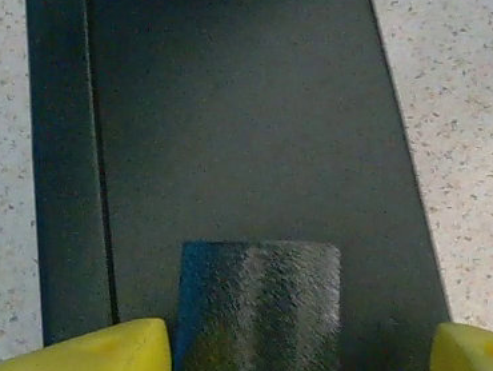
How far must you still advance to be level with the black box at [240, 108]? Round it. 4cm
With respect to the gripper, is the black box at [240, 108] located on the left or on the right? Left
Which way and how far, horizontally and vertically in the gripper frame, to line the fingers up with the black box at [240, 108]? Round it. Left 1cm, up 3cm
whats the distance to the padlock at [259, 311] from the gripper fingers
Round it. 1cm
